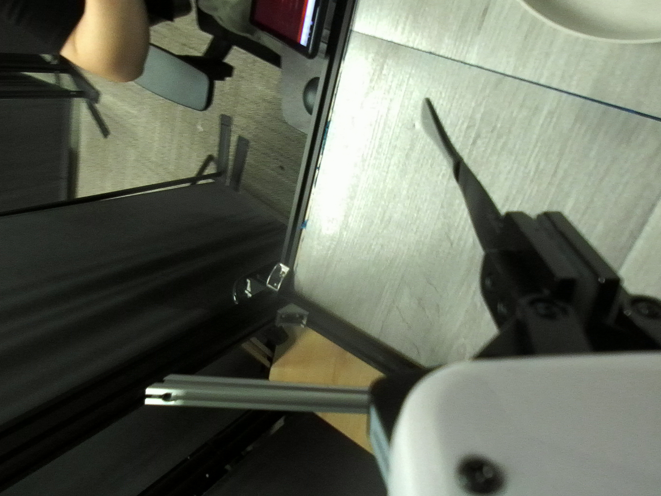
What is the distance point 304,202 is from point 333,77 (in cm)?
14.3

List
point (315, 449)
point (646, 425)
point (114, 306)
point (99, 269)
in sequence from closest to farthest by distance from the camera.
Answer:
1. point (646, 425)
2. point (315, 449)
3. point (114, 306)
4. point (99, 269)

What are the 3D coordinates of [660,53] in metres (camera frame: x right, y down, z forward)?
(0.242, -0.142, 0.360)

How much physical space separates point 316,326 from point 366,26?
0.33m

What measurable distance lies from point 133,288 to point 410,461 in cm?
121.3

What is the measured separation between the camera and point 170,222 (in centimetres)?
147.5

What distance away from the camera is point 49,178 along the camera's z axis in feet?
7.55

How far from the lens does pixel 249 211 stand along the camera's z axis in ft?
5.51

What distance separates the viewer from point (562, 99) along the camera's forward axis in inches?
15.82

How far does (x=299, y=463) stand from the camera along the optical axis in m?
0.97

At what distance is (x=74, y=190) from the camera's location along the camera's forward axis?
97.27 inches

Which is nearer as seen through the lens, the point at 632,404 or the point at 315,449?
the point at 632,404

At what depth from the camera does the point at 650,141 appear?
37.7 cm

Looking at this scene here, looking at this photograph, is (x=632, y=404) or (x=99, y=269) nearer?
(x=632, y=404)

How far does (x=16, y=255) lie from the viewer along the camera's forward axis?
45.20 inches

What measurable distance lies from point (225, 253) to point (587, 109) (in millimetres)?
1152

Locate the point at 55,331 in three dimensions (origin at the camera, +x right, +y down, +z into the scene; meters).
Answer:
(-0.549, 0.166, 0.992)

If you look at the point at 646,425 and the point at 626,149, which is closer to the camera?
the point at 646,425

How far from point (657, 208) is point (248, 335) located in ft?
1.35

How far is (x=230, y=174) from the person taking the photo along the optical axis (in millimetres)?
1839

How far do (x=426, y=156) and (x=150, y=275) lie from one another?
0.95 meters

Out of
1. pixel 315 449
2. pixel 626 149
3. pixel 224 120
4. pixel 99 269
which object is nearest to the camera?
pixel 626 149

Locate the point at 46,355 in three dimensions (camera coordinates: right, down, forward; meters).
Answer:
(-0.533, 0.201, 0.932)
